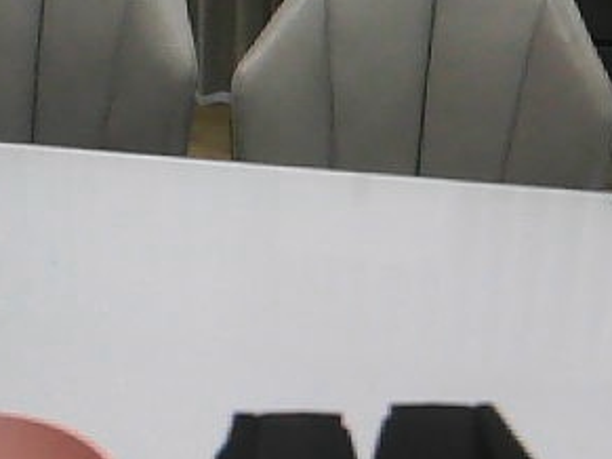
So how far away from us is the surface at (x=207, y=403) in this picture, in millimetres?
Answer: 538mm
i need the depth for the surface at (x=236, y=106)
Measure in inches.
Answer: 49.7in
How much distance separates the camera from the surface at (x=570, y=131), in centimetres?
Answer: 121.9cm
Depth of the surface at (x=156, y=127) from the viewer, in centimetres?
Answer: 132.0cm
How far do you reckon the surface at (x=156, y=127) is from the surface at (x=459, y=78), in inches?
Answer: 15.4in
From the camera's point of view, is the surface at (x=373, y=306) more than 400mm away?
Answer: Yep
